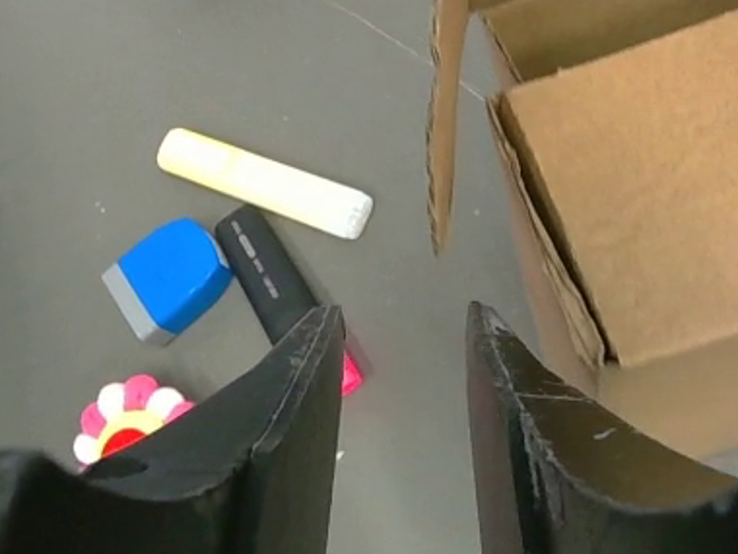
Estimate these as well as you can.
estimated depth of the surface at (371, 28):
0.39 m
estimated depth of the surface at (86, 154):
0.42 m
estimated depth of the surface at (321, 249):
0.36 m
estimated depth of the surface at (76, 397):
0.38 m
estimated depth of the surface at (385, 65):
0.38 m
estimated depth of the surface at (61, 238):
0.41 m
